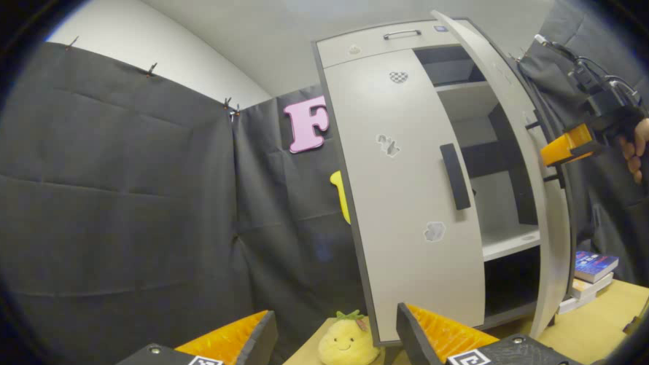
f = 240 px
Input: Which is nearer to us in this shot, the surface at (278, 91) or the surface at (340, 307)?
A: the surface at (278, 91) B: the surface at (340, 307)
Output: B
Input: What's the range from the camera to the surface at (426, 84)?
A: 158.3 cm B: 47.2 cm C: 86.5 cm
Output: B
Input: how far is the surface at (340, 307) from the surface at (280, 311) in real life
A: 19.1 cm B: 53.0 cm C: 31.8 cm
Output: C
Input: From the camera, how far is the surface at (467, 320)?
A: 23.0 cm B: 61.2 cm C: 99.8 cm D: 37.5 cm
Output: D
